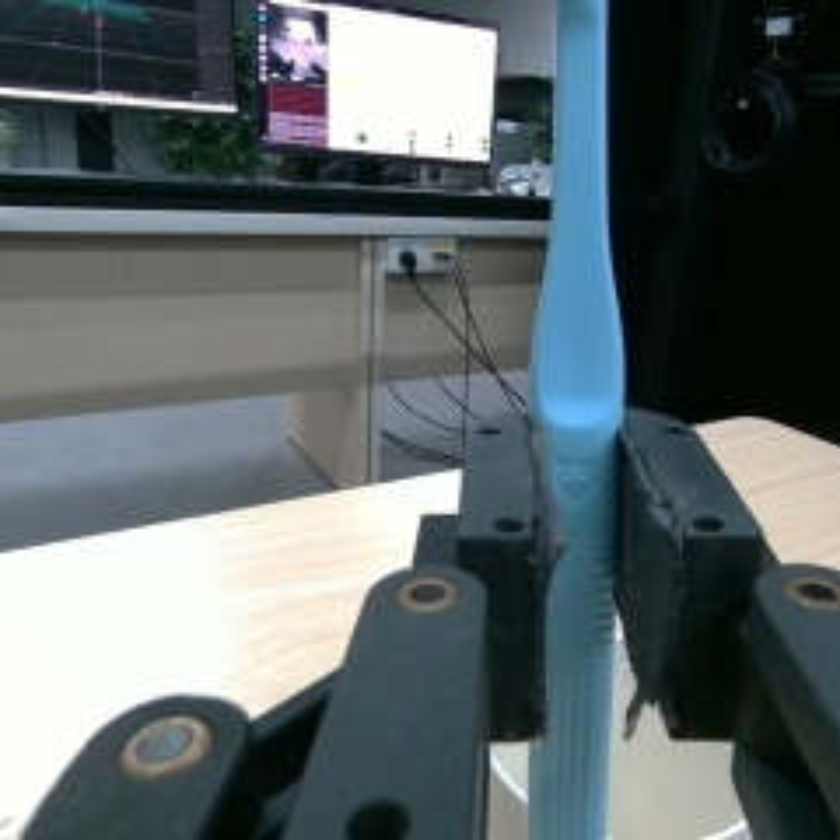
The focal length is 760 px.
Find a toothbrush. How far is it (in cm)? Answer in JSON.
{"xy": [579, 264], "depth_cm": 9.1}
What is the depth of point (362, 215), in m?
1.17
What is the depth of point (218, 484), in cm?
157.1
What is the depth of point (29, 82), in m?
1.53
